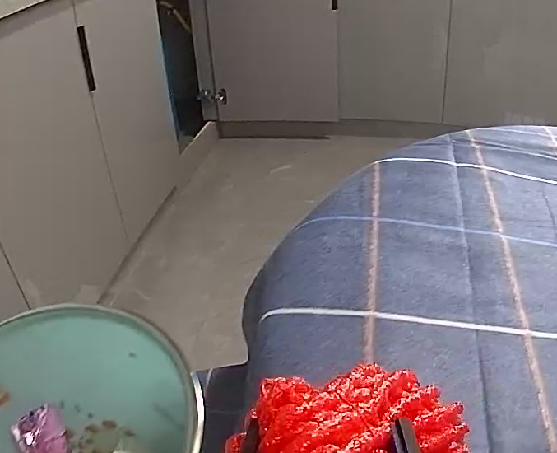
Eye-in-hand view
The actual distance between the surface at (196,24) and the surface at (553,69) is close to 1252 mm.
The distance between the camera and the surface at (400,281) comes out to 287 mm.
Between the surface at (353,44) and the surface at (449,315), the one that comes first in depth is the surface at (449,315).
